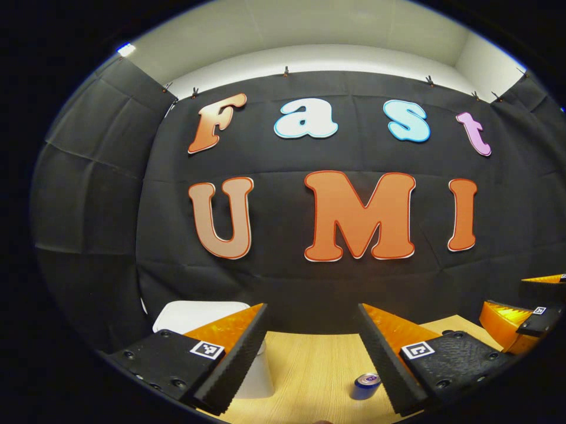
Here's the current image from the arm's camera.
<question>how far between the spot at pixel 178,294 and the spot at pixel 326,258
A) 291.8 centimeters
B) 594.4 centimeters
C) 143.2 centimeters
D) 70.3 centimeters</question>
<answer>D</answer>
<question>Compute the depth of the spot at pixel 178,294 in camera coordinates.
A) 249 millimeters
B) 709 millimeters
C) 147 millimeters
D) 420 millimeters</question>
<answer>B</answer>
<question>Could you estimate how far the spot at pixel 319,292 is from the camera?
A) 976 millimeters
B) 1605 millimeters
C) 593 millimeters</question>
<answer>C</answer>
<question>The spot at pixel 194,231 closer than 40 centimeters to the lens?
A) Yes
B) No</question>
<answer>B</answer>
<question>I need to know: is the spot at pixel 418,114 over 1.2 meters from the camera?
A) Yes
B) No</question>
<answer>B</answer>
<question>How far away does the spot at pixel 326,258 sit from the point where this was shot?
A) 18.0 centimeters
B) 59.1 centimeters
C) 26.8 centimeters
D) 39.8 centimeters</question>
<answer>B</answer>
